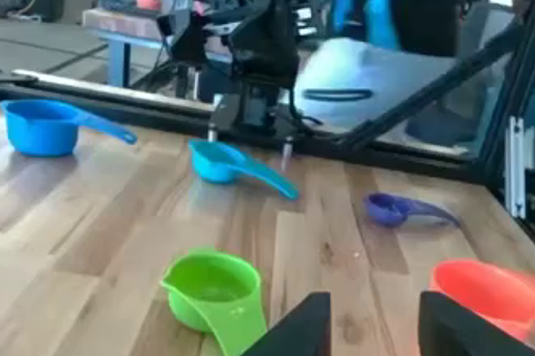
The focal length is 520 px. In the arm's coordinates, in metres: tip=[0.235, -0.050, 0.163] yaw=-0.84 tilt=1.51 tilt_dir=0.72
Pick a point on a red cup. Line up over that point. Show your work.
Red cup: at (508, 295)
Going straight down, the gripper lands: below the picture
Gap right in the picture ≈ 0.151 m
Gap up in the picture ≈ 0.260 m
Picture right, in the arm's axes = (cos(yaw), sin(yaw)) = (cos(-0.84), sin(-0.84)) = (0.667, -0.745)
Picture up, in the arm's axes = (-sin(yaw), cos(yaw)) = (0.745, 0.667)
Move = gap right × picture right + gap up × picture up = 0.151 × (0.667, -0.745) + 0.260 × (0.745, 0.667) = (0.294, 0.061) m
Goal = tip + move = (0.235, -0.050) + (0.294, 0.061) = (0.529, 0.011) m
Length of the move = √(0.294² + 0.061²) = 0.300 m
Lined up before the move (within 0.02 m)? 0.300 ≥ 0.02, so no
